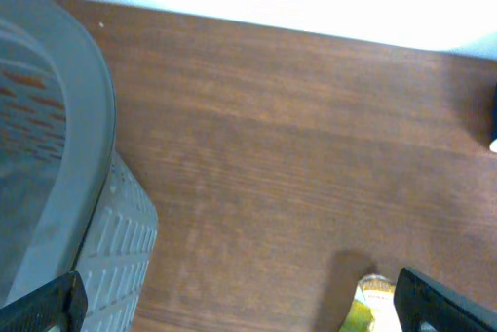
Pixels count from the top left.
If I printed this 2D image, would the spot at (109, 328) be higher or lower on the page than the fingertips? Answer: lower
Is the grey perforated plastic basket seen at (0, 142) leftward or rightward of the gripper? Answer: left
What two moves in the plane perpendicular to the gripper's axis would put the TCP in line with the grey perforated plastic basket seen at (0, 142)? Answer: 0.270 metres to the left, then 0.047 metres down
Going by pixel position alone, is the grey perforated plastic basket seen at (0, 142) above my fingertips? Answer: yes
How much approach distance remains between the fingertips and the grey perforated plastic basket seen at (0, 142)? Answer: 0.259 metres
